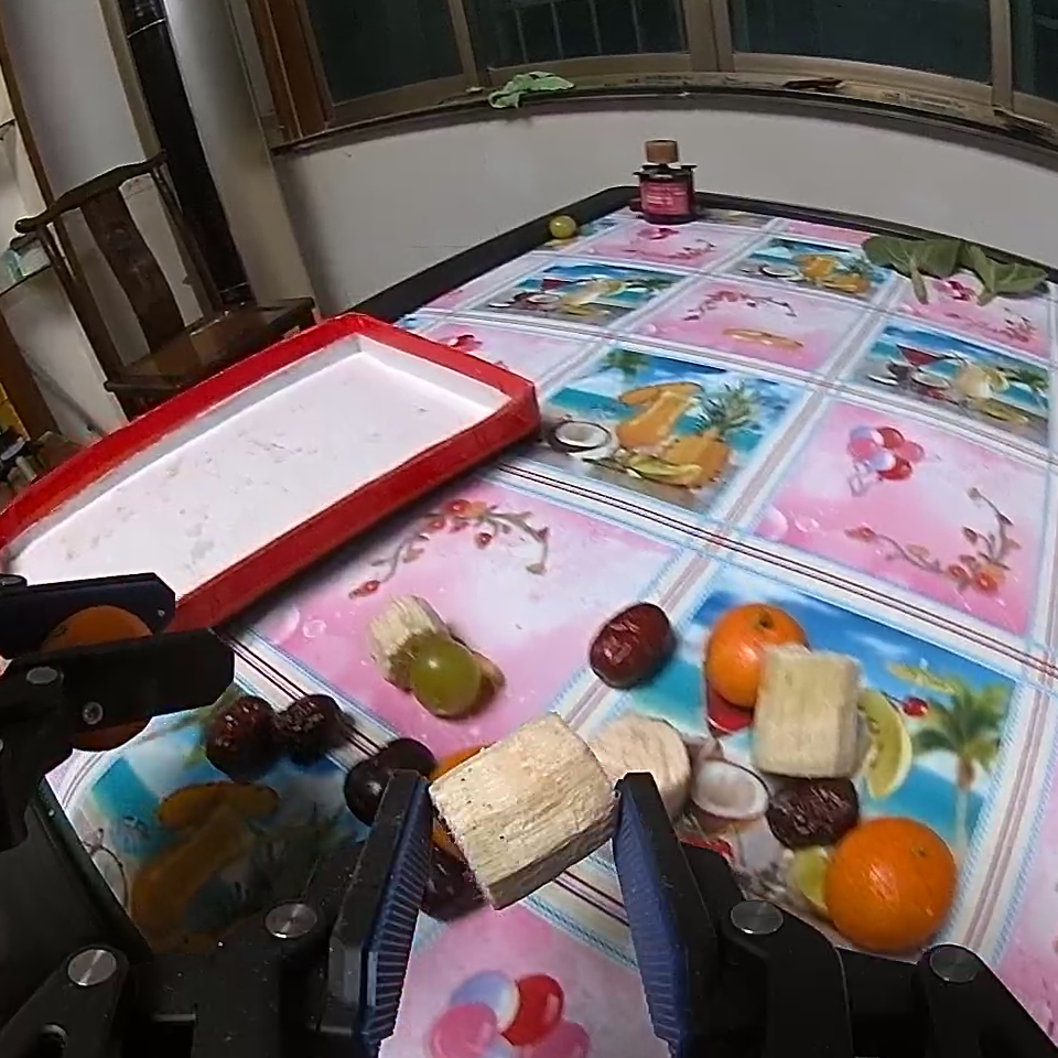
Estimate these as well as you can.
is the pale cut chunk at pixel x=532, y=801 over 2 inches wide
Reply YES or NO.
NO.
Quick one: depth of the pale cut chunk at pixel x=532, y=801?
10.9 centimeters.
